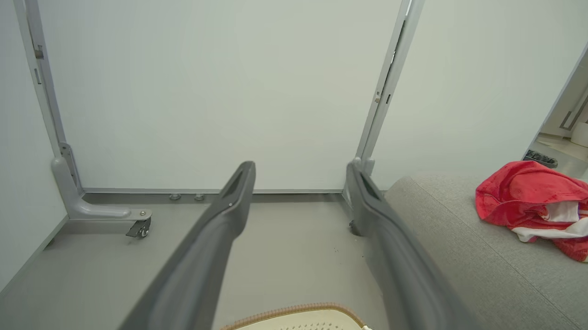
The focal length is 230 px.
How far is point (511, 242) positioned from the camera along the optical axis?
407 millimetres

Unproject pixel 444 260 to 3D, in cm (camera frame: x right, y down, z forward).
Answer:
(31.4, 19.9, 46.8)

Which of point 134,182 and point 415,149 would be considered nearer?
point 134,182

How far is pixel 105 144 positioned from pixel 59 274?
37.3 cm

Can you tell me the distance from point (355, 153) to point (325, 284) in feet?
1.62

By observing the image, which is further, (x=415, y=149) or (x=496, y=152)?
(x=496, y=152)

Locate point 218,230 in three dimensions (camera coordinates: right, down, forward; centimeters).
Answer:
(-2.4, 2.1, 7.2)

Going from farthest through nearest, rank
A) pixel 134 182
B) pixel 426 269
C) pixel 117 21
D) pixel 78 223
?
pixel 134 182
pixel 78 223
pixel 117 21
pixel 426 269

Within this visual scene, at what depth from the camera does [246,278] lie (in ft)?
2.15

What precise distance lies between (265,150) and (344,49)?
0.43 meters

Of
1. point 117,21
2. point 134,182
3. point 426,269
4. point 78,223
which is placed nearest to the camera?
point 426,269

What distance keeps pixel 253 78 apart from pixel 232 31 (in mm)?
135

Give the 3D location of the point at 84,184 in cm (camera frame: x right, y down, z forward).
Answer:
(-69.2, 6.6, 72.8)

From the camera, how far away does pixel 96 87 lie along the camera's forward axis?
1.974ft

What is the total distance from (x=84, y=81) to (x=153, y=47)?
0.21 m

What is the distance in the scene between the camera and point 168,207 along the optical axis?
84.3 cm

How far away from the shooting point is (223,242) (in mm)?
73

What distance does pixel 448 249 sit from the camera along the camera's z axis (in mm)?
466

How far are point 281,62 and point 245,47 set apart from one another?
0.11 meters

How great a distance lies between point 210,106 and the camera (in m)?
0.70

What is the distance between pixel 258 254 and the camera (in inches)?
28.76

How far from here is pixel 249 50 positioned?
0.65m

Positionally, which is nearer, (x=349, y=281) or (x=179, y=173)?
(x=349, y=281)
